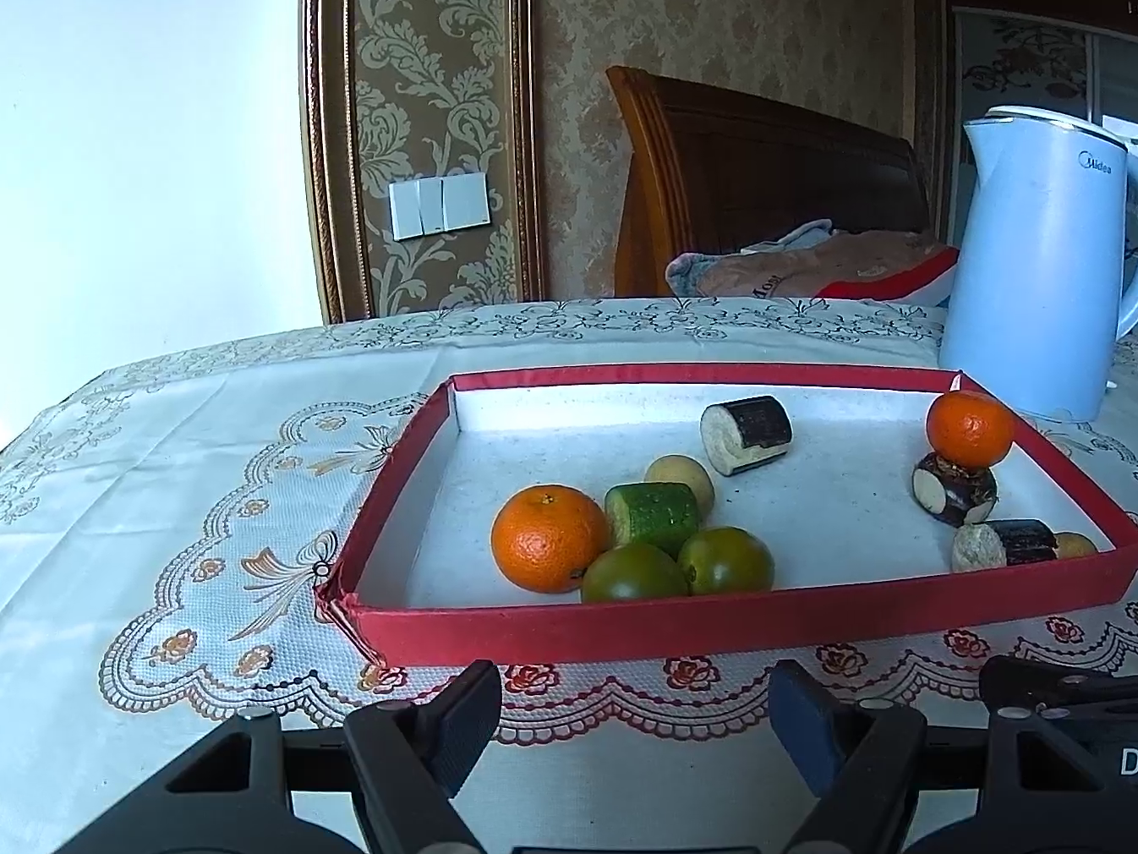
Prompt: If this photo were mirrored left to right, would the pale blue kettle end up on the left half?
Response: yes

Prompt: Reading the image from its left edge, does the dark stub come later than the pale blue kettle?
Response: no

Prompt: If someone said the yellow fruit near (x=1074, y=544) is to the right of the dark stub in this photo, would they be wrong?
Response: no

Prompt: Suppose the image is mirrored across its vertical midline. Is the yellow fruit near (x=1074, y=544) then right or left of centre?
Response: left

Prompt: With scissors working down from the picture's top, which of the pale blue kettle or the yellow fruit near (x=1074, y=544) do they reach first?
Response: the pale blue kettle

Prompt: If the rule is 'grab the yellow fruit near (x=1074, y=544) unless it is closer to the camera than the pale blue kettle', should the yellow fruit near (x=1074, y=544) be grabbed?
Response: no

